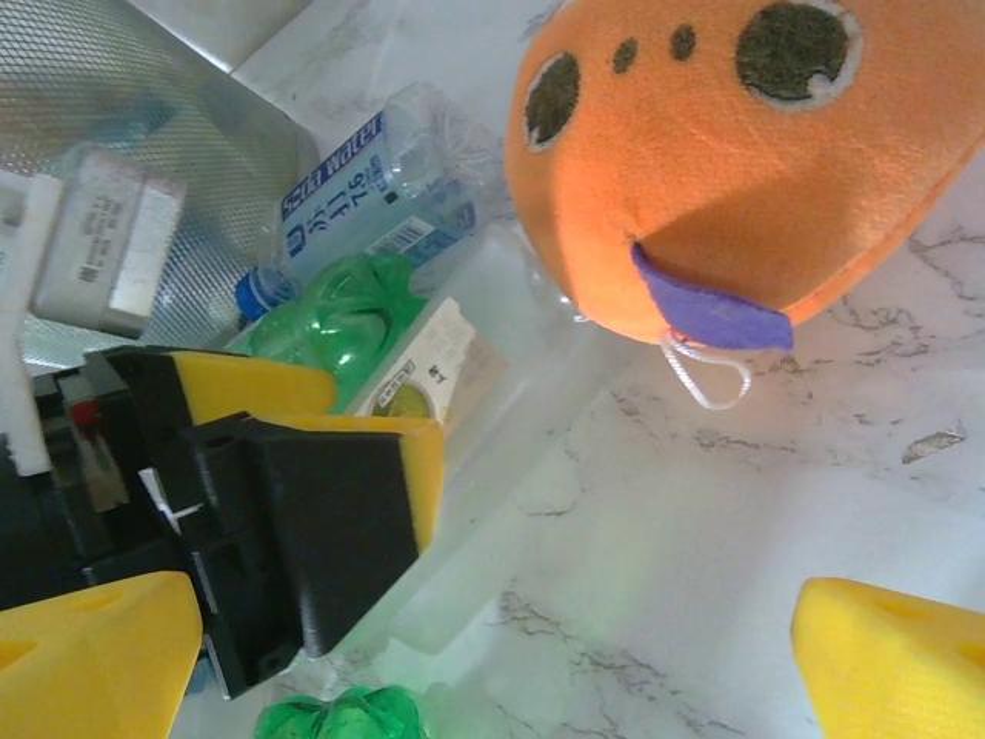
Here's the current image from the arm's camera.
Question: Can you tell if your hand is to the right of the plush orange fish? (yes/no)
Answer: No

Question: Ignoring horizontal offset, is the green bottle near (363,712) down or up from the plush orange fish in the frame?
Answer: Down

Question: In comparison with the green bottle, is the plush orange fish positioned left or right in the photo?
Answer: Right

